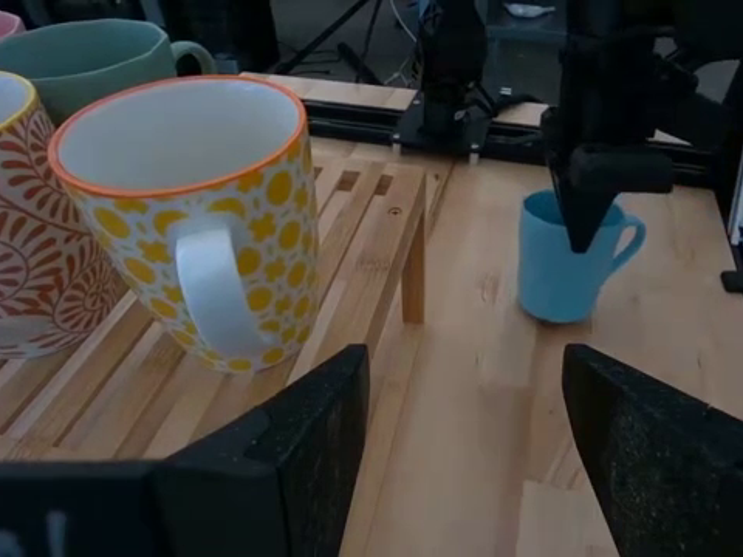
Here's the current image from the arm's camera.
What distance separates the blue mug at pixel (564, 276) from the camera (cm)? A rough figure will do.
42 centimetres

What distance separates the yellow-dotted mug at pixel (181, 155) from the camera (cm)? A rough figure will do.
20 centimetres

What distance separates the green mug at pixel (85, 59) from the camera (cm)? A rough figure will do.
28 centimetres

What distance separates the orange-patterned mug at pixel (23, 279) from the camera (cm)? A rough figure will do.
20 centimetres

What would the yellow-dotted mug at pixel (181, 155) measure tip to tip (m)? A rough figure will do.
0.12 metres

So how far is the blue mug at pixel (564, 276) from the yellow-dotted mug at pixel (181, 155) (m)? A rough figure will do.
0.31 metres

